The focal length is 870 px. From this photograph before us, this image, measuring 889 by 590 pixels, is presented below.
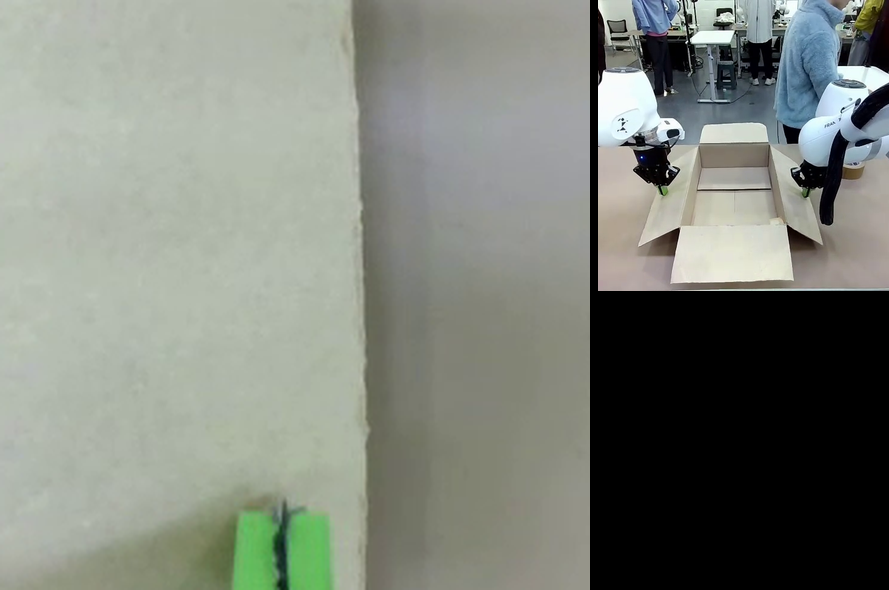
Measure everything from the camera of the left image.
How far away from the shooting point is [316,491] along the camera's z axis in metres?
0.154

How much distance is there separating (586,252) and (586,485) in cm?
5.6

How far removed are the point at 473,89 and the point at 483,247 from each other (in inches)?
1.33

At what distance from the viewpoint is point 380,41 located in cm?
17.4

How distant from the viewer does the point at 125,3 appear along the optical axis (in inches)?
4.89

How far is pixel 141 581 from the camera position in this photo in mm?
141

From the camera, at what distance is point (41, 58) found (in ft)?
0.390

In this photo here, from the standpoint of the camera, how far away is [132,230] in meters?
0.130

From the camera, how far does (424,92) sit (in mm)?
175

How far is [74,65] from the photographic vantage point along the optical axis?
122 millimetres

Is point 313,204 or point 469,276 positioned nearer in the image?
point 313,204

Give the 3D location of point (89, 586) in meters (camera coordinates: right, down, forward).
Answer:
(-0.035, 0.049, 0.136)

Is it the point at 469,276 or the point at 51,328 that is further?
the point at 469,276

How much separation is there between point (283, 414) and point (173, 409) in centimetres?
2.1

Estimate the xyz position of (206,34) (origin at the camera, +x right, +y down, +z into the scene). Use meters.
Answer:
(-0.014, -0.042, 0.131)

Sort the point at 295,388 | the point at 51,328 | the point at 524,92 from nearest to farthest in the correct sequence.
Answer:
the point at 51,328
the point at 295,388
the point at 524,92

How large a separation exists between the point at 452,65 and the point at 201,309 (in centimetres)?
7.9

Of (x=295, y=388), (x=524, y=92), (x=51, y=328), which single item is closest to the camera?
(x=51, y=328)

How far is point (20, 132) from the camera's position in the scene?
11.9 centimetres

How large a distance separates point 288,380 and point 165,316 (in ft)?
0.085

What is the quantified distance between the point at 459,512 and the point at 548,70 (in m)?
0.102

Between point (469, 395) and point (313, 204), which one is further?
point (469, 395)

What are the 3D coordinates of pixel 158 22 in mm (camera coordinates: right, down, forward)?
(-21, -43, 127)
